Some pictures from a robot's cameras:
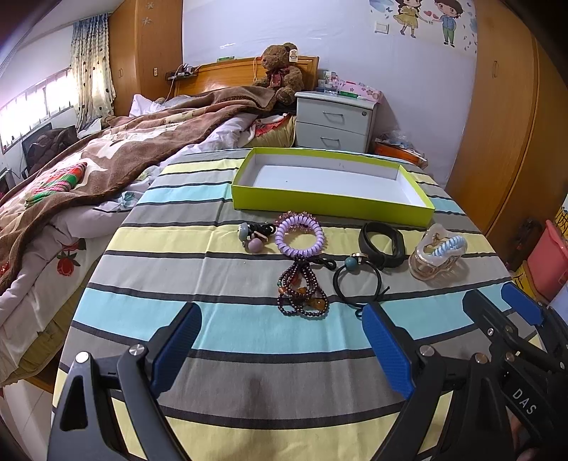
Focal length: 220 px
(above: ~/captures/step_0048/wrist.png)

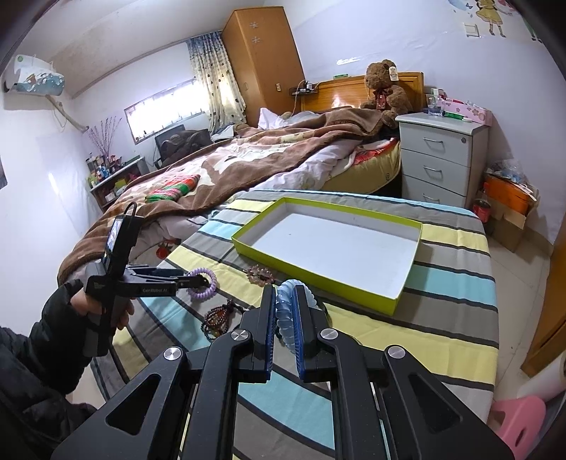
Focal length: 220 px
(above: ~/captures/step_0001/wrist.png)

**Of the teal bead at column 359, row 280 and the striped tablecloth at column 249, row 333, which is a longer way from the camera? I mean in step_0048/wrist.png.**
The teal bead

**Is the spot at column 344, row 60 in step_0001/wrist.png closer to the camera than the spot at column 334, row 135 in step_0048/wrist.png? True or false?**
False

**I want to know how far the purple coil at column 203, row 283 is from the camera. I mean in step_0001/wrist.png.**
~0.325 meters

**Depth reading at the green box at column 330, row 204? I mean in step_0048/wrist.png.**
~0.256 meters

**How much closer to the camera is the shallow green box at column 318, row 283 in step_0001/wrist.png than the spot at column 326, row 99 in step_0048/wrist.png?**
0.610 meters

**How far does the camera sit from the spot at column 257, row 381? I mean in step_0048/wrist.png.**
~0.132 meters

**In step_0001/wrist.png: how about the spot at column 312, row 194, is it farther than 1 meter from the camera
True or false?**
False

